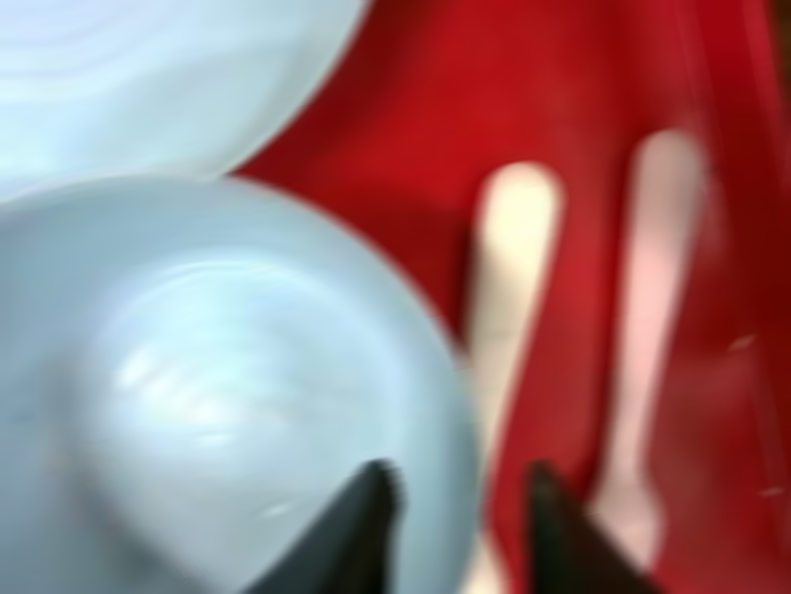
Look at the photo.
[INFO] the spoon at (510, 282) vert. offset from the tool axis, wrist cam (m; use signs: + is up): 0.01
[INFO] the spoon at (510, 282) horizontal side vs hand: right
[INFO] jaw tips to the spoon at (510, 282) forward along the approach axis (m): 0.07
